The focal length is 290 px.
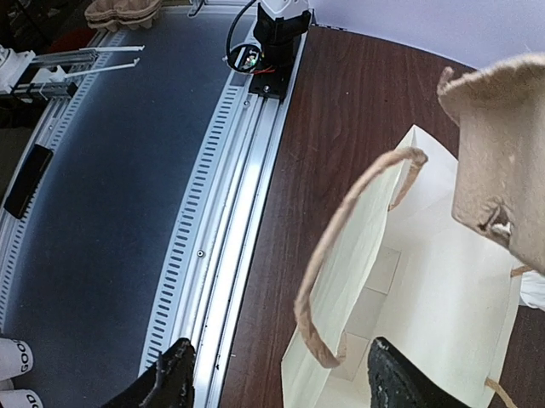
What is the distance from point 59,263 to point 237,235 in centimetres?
33.2

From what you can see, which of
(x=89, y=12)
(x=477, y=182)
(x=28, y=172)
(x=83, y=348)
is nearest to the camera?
(x=477, y=182)

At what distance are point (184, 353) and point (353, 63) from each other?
0.598 m

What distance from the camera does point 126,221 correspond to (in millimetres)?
428

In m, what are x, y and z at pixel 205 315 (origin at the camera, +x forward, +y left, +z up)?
(0.383, 0.102, -0.163)

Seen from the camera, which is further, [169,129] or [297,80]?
[297,80]

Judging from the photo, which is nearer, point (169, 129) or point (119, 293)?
point (119, 293)

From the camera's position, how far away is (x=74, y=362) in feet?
1.138

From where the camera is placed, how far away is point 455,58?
58.5cm

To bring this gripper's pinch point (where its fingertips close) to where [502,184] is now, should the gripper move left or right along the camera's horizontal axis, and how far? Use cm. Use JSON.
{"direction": "right", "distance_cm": 6.6}

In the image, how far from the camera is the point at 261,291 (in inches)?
15.56

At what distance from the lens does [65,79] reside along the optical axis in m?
0.551

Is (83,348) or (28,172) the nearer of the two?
(83,348)

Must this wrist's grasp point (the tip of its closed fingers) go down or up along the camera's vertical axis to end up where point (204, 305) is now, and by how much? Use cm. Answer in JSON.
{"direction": "down", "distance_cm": 9.4}

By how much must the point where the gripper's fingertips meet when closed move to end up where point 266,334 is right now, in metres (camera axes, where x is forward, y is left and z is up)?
(0.283, 0.015, -0.131)

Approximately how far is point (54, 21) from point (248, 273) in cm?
336.3

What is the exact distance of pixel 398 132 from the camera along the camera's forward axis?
482mm

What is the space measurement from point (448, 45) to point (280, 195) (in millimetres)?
583

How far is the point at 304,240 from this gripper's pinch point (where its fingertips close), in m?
0.329

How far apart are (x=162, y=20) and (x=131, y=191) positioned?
0.476m

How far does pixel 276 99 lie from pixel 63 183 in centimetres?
44.1

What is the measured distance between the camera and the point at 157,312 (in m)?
0.383

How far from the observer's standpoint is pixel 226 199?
1.445ft

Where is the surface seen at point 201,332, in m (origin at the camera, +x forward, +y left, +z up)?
(0.374, 0.108, -0.187)

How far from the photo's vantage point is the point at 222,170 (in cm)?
45.6

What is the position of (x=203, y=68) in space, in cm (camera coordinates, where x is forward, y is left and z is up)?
(53.3, 15.0, 27.2)

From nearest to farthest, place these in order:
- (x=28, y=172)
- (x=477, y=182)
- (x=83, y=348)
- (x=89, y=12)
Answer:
(x=477, y=182) → (x=83, y=348) → (x=28, y=172) → (x=89, y=12)
